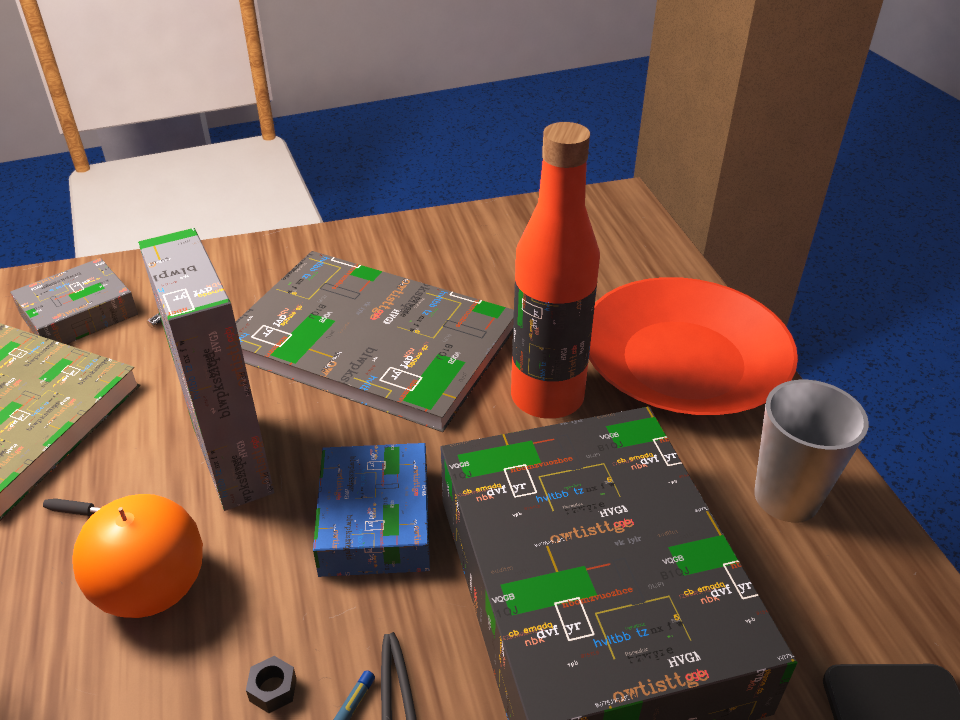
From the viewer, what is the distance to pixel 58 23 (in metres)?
1.64

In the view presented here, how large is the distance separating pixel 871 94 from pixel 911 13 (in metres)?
0.36

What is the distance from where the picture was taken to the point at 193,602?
58.2 centimetres

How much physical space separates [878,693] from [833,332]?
1.77 meters

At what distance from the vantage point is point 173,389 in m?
0.73

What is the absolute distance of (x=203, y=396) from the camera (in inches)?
22.32

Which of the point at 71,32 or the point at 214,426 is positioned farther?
the point at 71,32

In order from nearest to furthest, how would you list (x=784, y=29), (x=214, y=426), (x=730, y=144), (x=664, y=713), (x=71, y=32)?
1. (x=664, y=713)
2. (x=214, y=426)
3. (x=784, y=29)
4. (x=730, y=144)
5. (x=71, y=32)

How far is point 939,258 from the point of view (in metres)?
2.40

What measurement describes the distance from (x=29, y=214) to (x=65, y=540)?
2.23 m

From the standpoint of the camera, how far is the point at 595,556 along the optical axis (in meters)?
0.54

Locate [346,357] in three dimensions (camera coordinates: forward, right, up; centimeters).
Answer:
(73.7, -11.0, 0.2)

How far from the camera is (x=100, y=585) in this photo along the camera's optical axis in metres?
0.53

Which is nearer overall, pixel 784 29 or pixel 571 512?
pixel 571 512

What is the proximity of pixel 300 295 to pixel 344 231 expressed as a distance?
0.434 ft

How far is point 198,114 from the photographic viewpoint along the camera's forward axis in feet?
7.42

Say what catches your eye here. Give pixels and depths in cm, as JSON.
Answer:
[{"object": "box", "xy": [75, 302], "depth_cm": 77.6}]

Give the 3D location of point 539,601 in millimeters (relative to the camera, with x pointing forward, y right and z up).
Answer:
(513, 34, -138)
